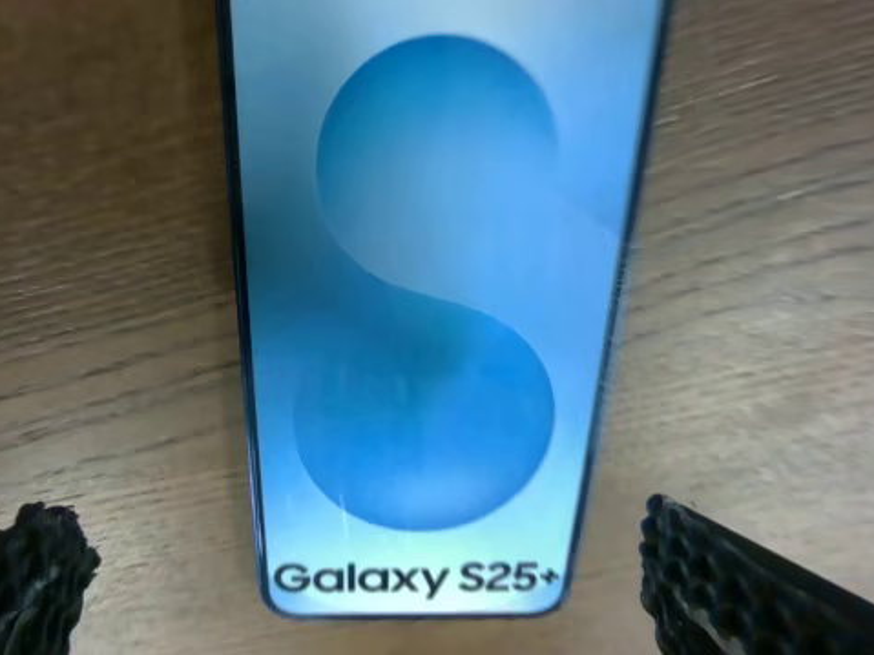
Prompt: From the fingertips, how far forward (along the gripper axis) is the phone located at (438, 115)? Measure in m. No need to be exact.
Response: 0.04 metres ahead.

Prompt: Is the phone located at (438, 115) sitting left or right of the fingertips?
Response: Right.

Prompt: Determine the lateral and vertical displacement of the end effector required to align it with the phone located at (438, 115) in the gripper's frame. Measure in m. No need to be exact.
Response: Shift 0.01 metres to the right and 0.06 metres up.

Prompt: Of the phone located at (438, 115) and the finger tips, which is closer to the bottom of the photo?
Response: The finger tips are nearer the bottom of the photo than the phone located at (438, 115).

